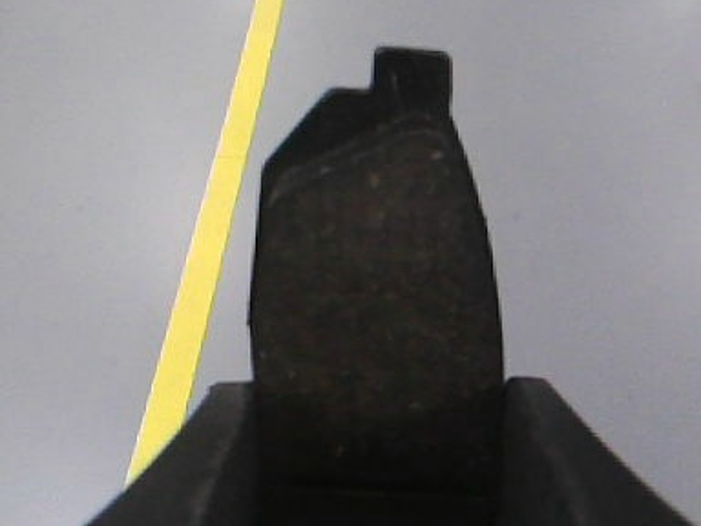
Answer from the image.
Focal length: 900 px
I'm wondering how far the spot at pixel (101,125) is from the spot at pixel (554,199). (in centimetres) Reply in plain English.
80.4 centimetres
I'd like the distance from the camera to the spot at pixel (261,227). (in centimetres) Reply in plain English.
That's 12.6 centimetres.
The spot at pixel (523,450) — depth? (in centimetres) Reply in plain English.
About 11.2 centimetres from the camera.
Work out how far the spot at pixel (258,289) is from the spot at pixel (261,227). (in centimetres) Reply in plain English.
roughly 0.9 centimetres
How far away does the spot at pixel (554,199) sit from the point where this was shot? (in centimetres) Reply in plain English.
About 144.6 centimetres.
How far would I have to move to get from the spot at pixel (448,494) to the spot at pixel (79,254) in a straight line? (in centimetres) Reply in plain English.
Close to 137.0 centimetres.
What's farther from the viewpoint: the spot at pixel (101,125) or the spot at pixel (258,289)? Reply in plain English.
The spot at pixel (101,125).
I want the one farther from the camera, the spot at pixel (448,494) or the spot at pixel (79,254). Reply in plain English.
The spot at pixel (79,254) lies farther out.
